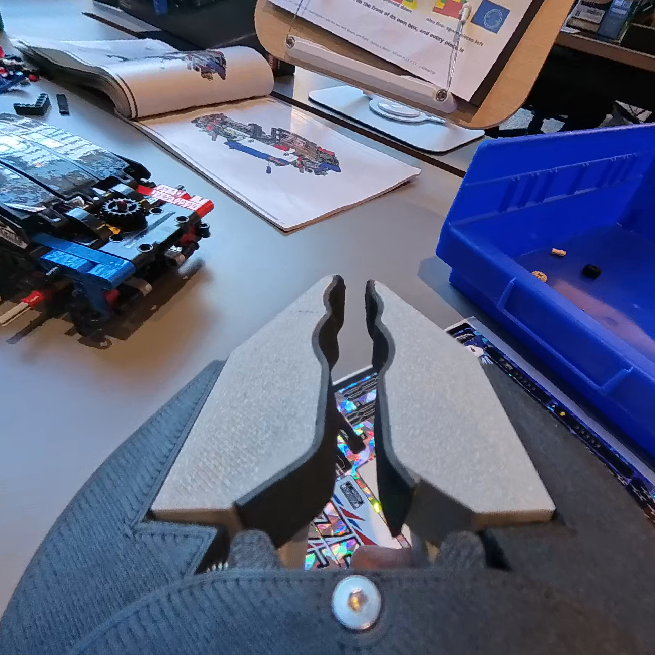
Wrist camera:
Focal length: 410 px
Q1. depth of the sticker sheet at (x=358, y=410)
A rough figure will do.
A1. 9 in

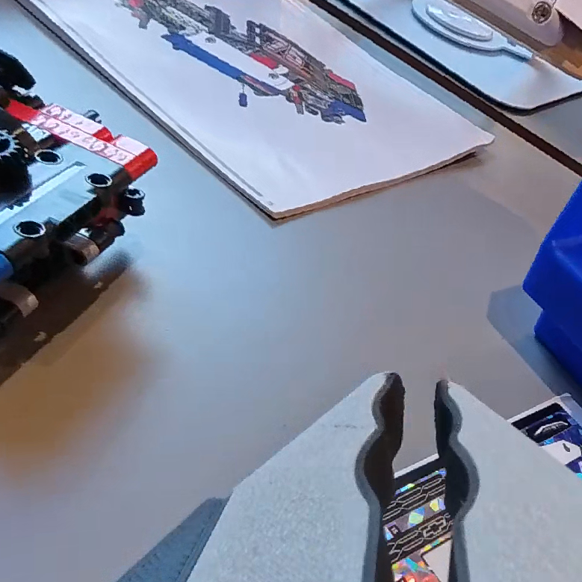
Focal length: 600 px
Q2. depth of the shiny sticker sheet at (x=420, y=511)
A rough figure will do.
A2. 8 in

